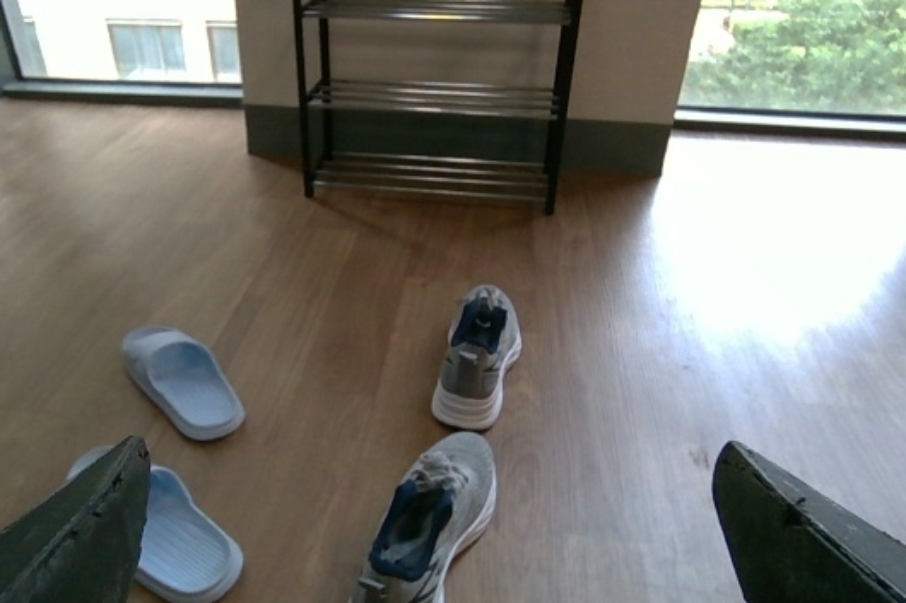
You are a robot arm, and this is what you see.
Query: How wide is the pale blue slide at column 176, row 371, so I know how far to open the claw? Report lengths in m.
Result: 0.092 meters.
